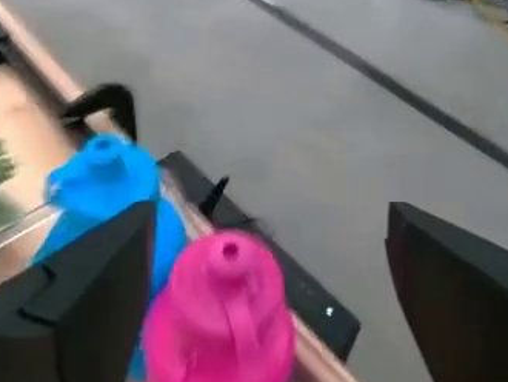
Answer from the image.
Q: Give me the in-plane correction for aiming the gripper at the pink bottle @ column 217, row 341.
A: left 0.012 meters, then down 0.086 meters
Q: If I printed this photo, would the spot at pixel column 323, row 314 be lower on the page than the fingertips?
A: yes
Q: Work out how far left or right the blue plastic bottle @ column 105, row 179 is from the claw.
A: left 0.063 meters
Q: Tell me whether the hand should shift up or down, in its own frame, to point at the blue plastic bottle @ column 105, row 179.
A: down
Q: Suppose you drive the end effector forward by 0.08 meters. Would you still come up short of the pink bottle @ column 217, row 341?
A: no
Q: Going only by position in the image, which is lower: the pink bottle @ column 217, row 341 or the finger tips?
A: the pink bottle @ column 217, row 341
